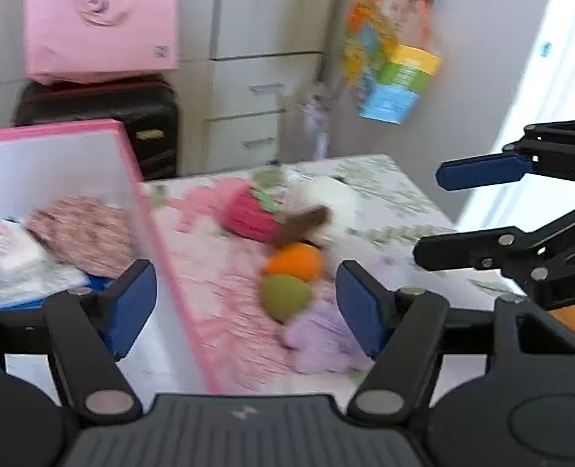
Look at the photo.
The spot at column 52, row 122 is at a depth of 781 mm.
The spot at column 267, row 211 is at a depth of 454 mm.
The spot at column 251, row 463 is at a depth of 54 mm.
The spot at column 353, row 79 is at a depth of 976 mm.
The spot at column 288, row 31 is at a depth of 1143 mm.
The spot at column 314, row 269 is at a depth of 420 mm.
